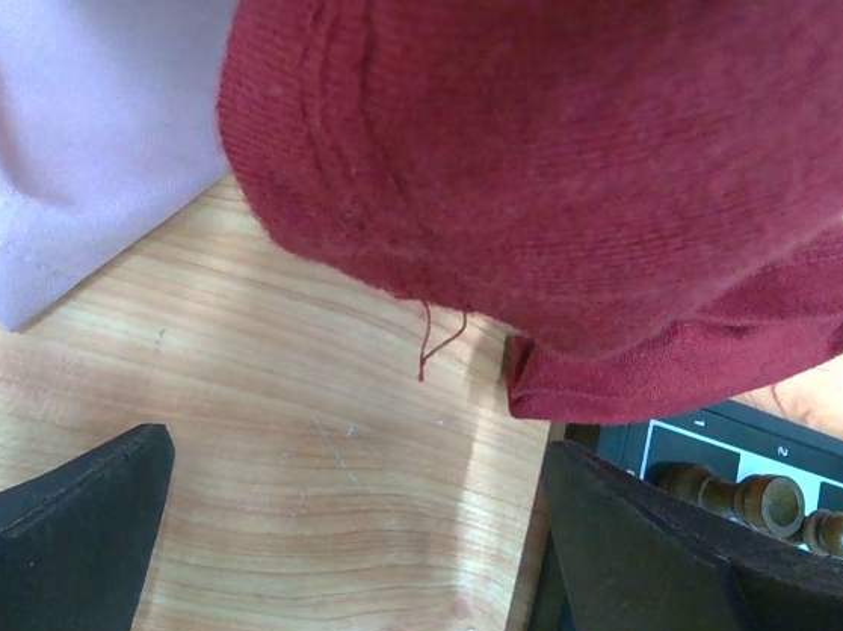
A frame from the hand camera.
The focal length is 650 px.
TCP approach offset of the pink garment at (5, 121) (centimetres): 4.1
the pink garment left or right of hand: left
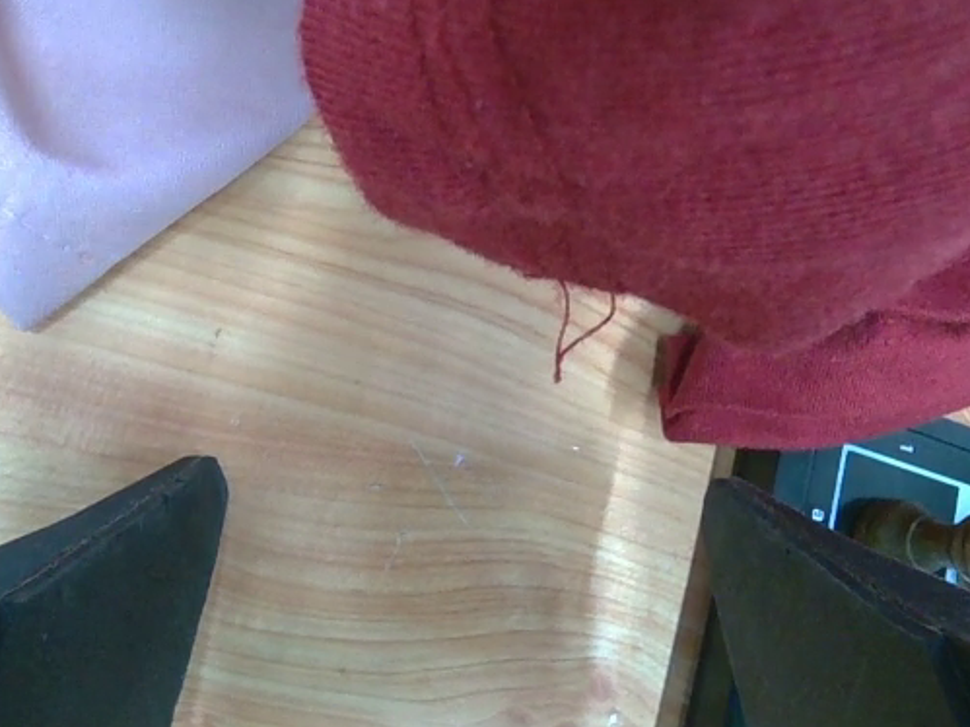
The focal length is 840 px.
TCP approach offset of the pink garment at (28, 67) (centimetres): 4.3
the pink garment left or right of hand: left
